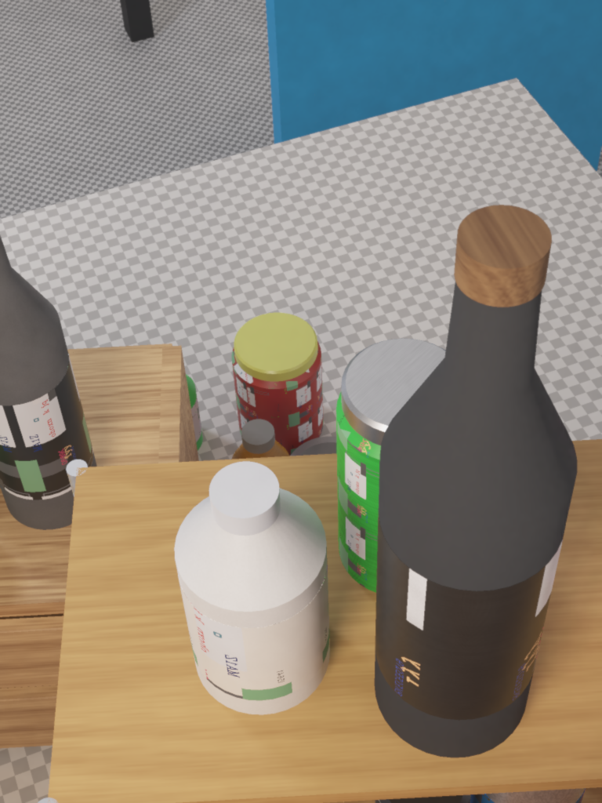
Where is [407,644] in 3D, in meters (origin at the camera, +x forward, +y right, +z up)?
(0.550, 0.046, -0.104)

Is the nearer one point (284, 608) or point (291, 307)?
point (284, 608)

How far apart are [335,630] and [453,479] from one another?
219 millimetres

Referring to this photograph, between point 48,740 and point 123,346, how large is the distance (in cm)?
34.5

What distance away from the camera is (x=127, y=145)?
291.8cm

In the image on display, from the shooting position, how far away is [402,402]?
57.5 cm

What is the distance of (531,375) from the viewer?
44.7 cm

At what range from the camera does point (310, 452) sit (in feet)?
4.284

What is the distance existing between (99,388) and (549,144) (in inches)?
31.56

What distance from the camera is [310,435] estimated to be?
4.296ft

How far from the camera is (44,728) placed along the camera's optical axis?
108.0 cm

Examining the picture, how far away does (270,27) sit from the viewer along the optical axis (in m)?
2.253

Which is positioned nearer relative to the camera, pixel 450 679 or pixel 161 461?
pixel 450 679

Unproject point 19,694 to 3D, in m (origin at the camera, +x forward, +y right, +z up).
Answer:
(1.042, -0.229, -0.239)

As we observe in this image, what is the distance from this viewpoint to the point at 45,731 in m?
1.084

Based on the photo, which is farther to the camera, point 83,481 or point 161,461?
point 161,461

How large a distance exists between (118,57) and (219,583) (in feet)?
9.106
